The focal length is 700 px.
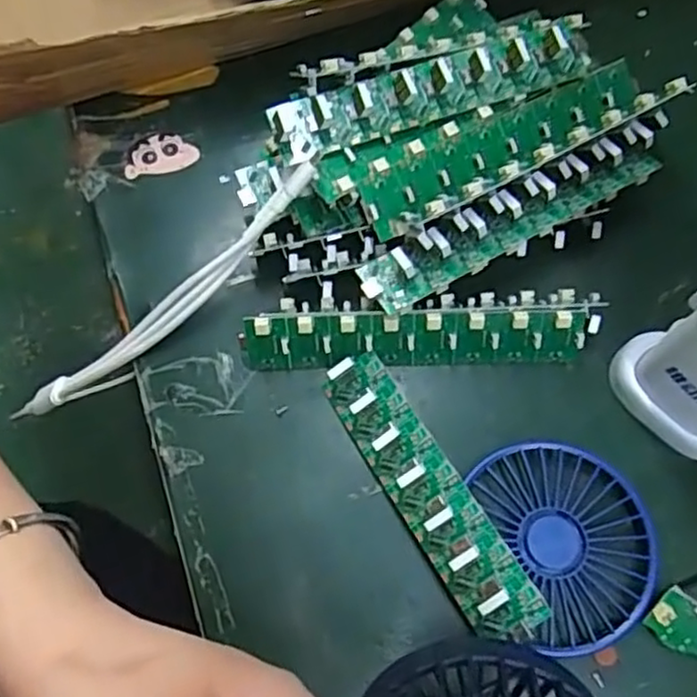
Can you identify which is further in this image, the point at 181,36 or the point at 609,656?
the point at 181,36

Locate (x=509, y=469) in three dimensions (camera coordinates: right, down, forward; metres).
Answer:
(0.072, 0.054, 0.313)

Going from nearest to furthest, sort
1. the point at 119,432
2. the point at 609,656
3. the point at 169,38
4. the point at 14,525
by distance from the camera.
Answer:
the point at 14,525, the point at 609,656, the point at 169,38, the point at 119,432

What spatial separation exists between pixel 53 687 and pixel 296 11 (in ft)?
1.06

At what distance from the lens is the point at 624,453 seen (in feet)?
1.07

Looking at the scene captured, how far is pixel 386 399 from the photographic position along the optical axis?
322 millimetres

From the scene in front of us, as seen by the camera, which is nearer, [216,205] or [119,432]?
[216,205]

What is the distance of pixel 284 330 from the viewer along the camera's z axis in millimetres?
326

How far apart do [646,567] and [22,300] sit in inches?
42.94

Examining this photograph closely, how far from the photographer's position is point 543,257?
1.143ft

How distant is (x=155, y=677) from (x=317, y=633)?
94 millimetres

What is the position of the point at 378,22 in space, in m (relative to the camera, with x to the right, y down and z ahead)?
(0.017, -0.185, 0.398)

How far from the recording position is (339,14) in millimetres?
383

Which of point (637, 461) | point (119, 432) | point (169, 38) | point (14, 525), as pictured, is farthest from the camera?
point (119, 432)

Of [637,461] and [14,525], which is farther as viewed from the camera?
[637,461]

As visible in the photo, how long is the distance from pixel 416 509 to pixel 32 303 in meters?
1.01

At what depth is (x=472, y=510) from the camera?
0.30 m

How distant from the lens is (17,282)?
1.16 metres

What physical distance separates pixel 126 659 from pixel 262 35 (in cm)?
31.3

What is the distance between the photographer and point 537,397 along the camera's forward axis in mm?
334

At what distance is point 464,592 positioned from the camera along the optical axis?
290 millimetres

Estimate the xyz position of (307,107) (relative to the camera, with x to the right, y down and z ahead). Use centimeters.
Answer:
(-1.9, -11.3, 32.8)

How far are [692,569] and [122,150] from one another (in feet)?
1.15
